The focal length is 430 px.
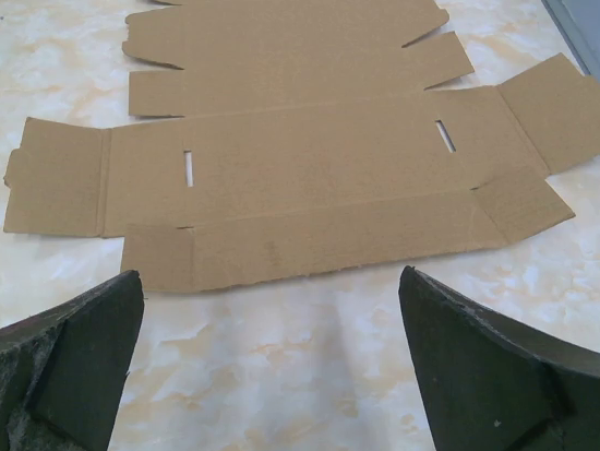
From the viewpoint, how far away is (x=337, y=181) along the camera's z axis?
0.905ft

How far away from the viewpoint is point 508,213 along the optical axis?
25.8cm

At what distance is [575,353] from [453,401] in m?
0.034

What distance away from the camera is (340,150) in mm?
290

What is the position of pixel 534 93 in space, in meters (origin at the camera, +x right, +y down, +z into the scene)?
(0.168, -0.095, 0.310)

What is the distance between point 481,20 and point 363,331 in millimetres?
305

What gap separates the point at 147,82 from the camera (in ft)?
1.029

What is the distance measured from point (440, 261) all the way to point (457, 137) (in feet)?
0.331

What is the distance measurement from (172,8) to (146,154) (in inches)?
6.55

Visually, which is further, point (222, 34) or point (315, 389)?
point (222, 34)

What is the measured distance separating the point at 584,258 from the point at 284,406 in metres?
0.193

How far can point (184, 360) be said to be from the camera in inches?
8.41

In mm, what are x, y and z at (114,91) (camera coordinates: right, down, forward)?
(-140, -101, 313)

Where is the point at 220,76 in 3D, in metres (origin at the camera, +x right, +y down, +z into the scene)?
(-0.061, -0.114, 0.324)

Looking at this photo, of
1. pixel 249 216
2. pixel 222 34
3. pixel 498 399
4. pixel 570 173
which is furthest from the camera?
pixel 222 34

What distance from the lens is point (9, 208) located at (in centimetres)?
23.3

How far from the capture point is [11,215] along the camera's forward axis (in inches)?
9.14

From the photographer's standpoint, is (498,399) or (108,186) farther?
(108,186)

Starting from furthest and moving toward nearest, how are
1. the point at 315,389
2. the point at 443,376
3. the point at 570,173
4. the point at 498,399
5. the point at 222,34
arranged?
the point at 222,34, the point at 570,173, the point at 315,389, the point at 443,376, the point at 498,399

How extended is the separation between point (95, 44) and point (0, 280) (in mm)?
210

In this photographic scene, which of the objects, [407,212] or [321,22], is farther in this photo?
[321,22]

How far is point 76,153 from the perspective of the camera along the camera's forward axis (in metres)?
0.276

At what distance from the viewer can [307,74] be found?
328mm
